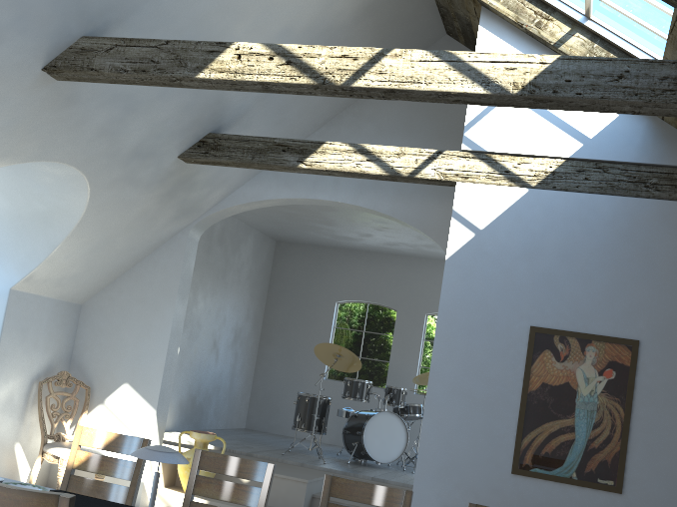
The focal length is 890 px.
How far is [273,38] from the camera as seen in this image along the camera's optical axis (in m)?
6.68

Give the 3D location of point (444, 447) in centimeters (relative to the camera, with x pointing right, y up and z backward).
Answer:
(76, -140, -637)

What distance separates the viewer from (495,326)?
6.43 metres

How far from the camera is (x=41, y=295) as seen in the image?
8108mm

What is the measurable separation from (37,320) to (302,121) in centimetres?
306

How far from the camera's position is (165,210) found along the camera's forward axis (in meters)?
8.06

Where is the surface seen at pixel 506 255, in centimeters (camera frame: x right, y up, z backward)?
(123, -2, -650)

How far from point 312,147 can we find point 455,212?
128cm

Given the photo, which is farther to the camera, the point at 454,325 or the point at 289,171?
the point at 289,171

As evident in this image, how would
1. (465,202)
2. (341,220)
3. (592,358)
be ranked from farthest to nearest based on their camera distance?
(341,220) → (465,202) → (592,358)

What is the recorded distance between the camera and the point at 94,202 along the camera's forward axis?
722 centimetres

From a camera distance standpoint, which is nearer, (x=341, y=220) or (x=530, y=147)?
(x=530, y=147)

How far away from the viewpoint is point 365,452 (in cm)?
1053

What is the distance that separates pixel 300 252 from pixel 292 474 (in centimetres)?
541

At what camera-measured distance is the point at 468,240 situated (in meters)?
6.59

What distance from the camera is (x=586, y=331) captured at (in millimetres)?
6263

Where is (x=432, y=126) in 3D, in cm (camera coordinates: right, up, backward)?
(86, 116, -815)

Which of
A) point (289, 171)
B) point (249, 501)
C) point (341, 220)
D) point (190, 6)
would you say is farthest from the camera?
point (341, 220)

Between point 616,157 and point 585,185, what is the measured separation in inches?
11.4

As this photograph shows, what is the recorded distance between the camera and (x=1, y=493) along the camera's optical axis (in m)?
2.81

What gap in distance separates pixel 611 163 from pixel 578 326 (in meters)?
1.21

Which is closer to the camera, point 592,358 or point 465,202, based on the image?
point 592,358

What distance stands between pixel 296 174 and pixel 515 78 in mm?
3975
